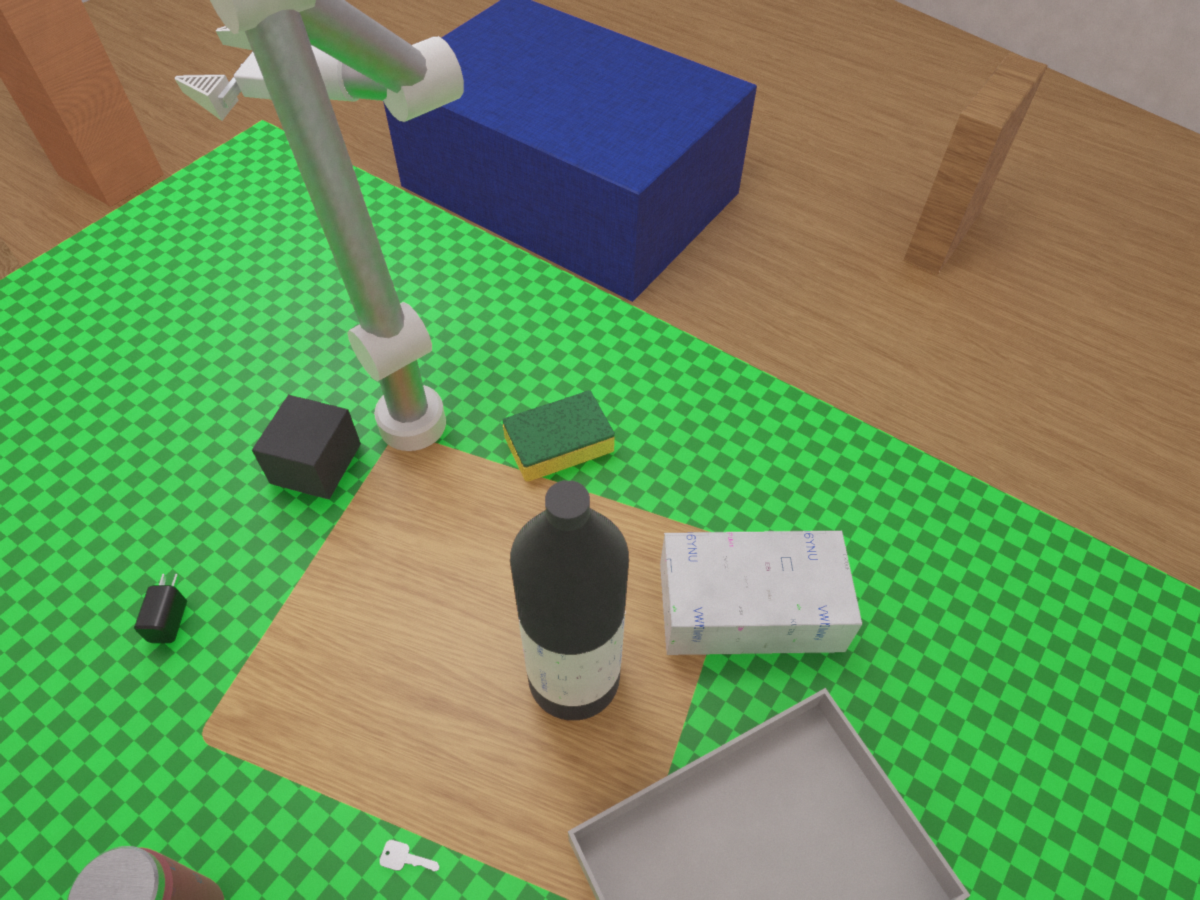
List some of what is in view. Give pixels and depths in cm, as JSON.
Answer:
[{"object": "key", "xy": [403, 857], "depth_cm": 71.7}, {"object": "bottle", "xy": [571, 603], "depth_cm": 59.8}]

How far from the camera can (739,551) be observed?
0.821 metres

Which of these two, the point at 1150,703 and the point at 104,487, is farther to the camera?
the point at 104,487

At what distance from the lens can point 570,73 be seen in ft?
7.871

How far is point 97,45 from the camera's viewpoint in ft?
7.698

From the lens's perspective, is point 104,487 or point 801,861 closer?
point 801,861

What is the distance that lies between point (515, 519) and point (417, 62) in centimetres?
45.6

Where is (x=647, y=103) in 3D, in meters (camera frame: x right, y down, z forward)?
(0.129, -0.941, 2.316)

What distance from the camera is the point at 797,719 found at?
2.590ft

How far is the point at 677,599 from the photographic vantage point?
0.791 metres

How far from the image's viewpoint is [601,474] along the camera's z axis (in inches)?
37.50

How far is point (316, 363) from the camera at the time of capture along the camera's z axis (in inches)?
41.12

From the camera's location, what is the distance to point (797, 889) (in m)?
0.706

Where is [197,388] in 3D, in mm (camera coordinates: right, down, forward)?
(-481, -73, 1019)

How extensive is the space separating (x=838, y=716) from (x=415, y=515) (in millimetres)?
471

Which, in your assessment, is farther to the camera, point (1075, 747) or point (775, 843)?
point (1075, 747)

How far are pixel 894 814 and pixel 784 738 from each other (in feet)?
0.356

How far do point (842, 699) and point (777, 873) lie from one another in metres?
0.170
